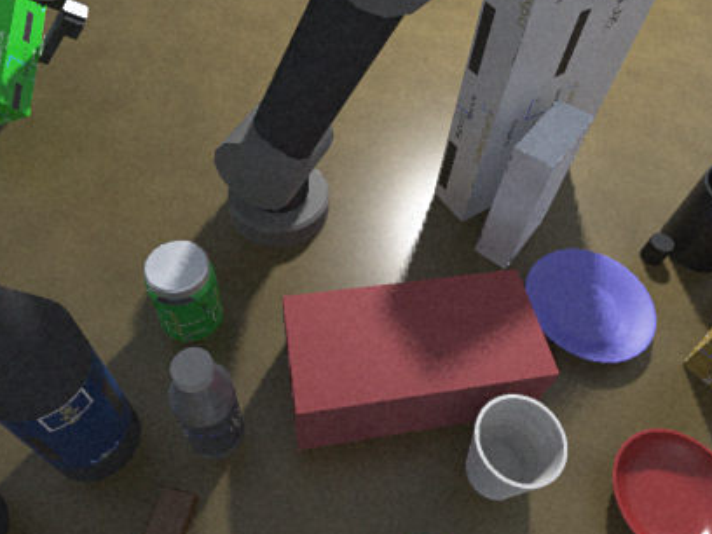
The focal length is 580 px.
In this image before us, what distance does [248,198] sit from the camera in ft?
2.047

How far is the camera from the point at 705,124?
0.848m

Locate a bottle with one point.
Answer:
(205, 403)

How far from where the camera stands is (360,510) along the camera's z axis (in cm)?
51.9

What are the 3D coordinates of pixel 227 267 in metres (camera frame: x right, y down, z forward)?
(-0.144, 0.001, 0.652)

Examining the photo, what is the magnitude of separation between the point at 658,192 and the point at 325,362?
1.766 feet

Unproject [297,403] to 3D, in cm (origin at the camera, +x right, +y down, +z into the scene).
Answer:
(-4.7, 11.0, 47.4)

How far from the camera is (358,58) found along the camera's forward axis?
0.450 meters

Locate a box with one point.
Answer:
(545, 49)

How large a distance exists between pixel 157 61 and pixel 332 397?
61.6cm

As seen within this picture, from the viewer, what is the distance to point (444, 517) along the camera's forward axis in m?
0.519

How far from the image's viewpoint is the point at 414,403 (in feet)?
1.631

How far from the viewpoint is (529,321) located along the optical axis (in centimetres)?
53.0

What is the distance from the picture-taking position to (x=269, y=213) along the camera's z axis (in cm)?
65.5
